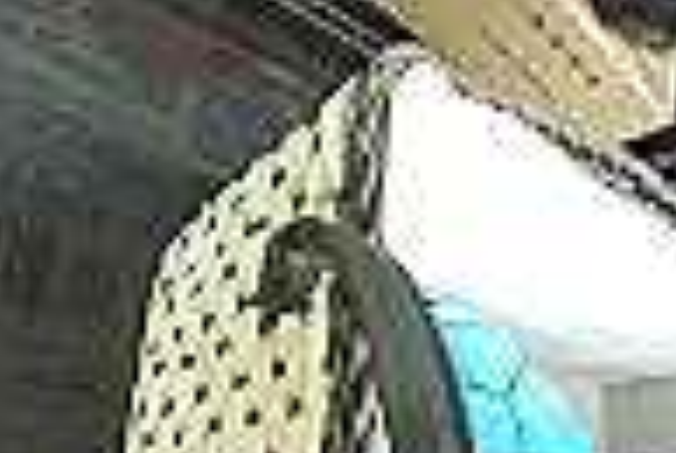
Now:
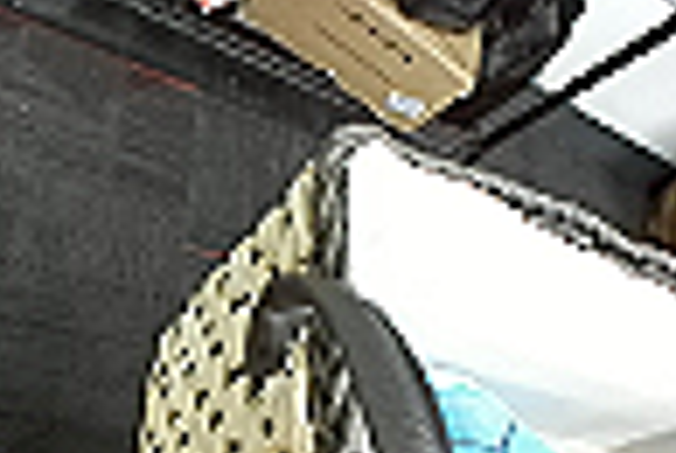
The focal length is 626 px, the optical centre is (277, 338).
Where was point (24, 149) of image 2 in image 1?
[72, 150]
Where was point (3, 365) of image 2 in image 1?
[29, 444]
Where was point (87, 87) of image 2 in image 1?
[158, 66]
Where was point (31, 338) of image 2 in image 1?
[66, 406]
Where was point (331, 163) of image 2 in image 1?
moved
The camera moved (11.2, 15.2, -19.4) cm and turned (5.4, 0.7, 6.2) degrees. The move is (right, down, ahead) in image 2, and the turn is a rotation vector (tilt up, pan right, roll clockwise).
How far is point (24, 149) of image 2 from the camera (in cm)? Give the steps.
In image 1: (72, 150)
Lens distortion: small
With the camera's turn undone = (72, 150) rotated by (-5.4, -0.7, -6.2) degrees = (52, 235)
Parallax in y = 235 − 149 = 86 px
Pixels from centre = 235 − 338 = -103 px
Depth = (focal length × move down − pixels from centre × move ahead) / parallax = (626 × 15.2 − (-103) × (-19.4)) / 86 = (9515.2 − 1998.2) / 86 = 7517 / 86 = 87.4 cm
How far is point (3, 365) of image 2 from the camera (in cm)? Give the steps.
In image 1: (29, 444)
Lens distortion: small
With the camera's turn undone = (29, 444) rotated by (-5.4, -0.7, -6.2) degrees = (31, 534)
Parallax in y = 534 − 365 = 169 px
Pixels from centre = 534 − 338 = 196 px
Depth = (focal length × move down − pixels from centre × move ahead) / parallax = (626 × 15.2 − 196 × (-19.4)) / 169 = (9515.2 − (-3802.4)) / 169 = 13317.6 / 169 = 78.8 cm
